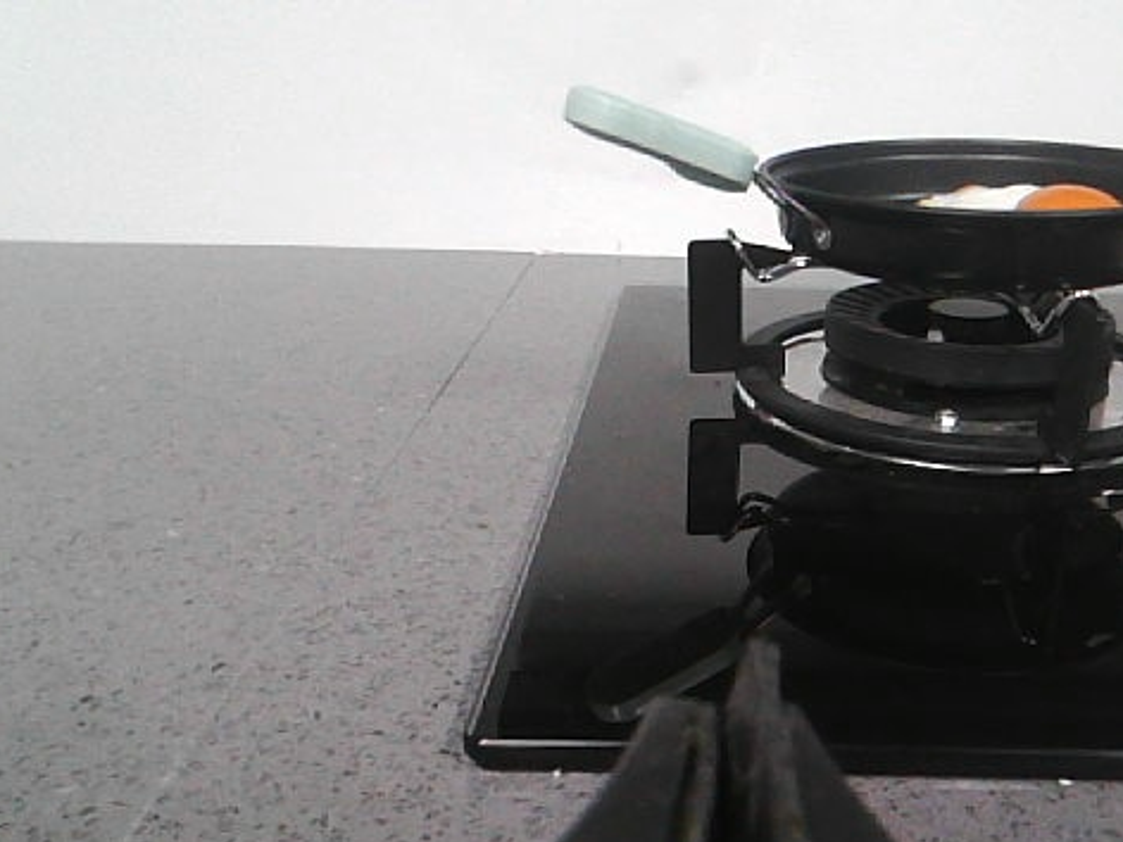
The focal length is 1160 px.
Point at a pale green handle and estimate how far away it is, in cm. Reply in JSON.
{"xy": [700, 155], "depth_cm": 36.8}
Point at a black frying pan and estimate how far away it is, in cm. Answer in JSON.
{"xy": [855, 212], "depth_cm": 37.3}
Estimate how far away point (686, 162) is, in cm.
36.7
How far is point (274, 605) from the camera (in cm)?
30.8
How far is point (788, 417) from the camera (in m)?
0.41
